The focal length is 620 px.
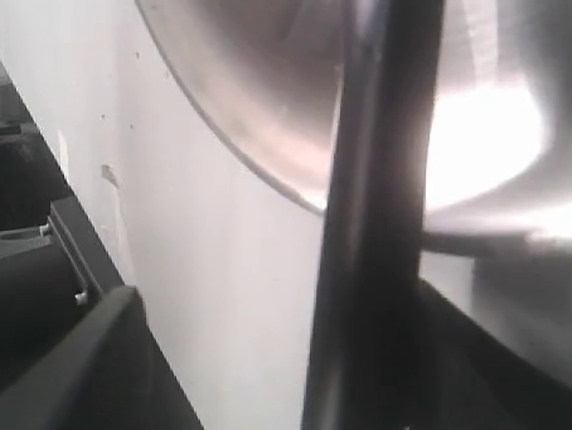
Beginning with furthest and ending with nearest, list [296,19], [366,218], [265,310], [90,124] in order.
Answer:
1. [90,124]
2. [265,310]
3. [296,19]
4. [366,218]

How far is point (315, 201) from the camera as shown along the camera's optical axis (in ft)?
0.44

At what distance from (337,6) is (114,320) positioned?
82 mm

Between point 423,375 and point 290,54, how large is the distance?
0.08 meters

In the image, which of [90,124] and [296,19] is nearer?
[296,19]

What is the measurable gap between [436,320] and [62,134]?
359 mm

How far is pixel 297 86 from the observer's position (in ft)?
0.49

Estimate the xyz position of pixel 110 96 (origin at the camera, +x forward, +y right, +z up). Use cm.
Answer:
(30.0, -8.7, 5.8)

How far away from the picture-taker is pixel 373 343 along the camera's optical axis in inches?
3.69

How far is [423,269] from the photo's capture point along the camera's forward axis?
0.14 metres

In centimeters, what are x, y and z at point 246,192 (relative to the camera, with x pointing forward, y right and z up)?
(20.0, -1.3, 0.7)

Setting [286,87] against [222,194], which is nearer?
[286,87]

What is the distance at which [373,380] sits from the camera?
0.10 meters

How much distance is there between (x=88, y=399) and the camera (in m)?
0.09

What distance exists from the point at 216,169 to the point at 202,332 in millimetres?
84

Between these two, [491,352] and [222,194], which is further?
[222,194]

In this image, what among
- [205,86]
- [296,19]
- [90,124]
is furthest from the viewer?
[90,124]

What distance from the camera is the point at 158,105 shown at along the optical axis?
0.25 metres

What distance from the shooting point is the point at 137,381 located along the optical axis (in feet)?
0.37

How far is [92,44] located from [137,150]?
0.219 feet

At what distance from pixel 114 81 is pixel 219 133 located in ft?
0.47

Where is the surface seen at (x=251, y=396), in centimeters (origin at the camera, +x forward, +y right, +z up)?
(23.7, -1.3, -6.8)

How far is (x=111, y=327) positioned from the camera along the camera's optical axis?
0.10 meters
